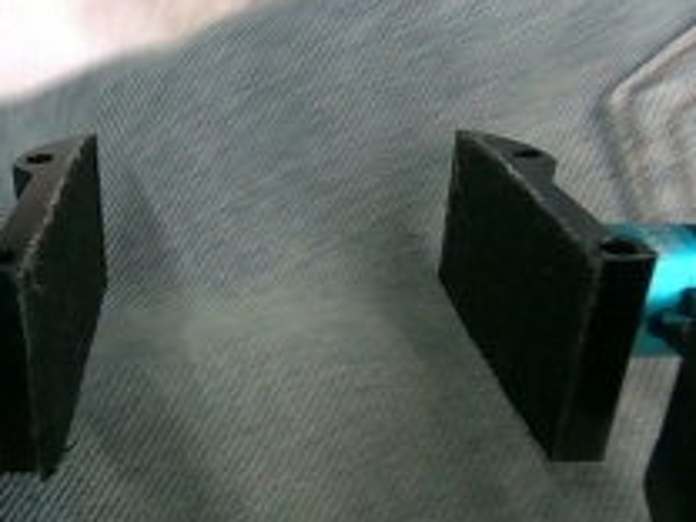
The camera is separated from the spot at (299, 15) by 0.112 meters.
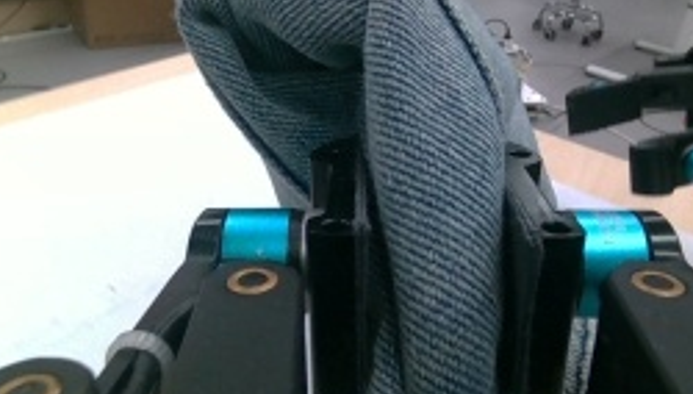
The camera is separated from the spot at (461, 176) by 0.085 meters.
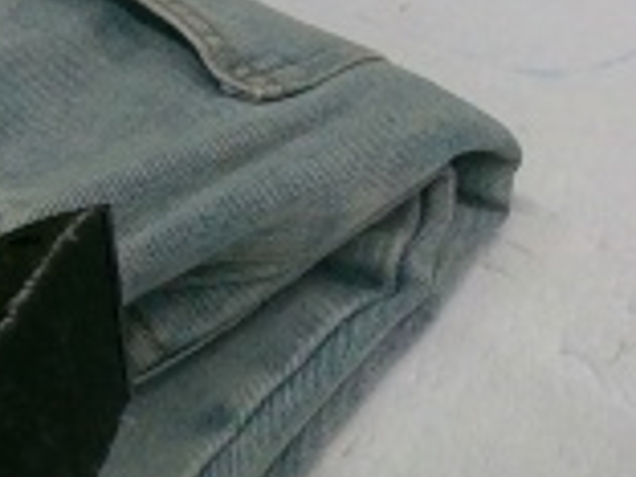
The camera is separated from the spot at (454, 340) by 0.190 meters.
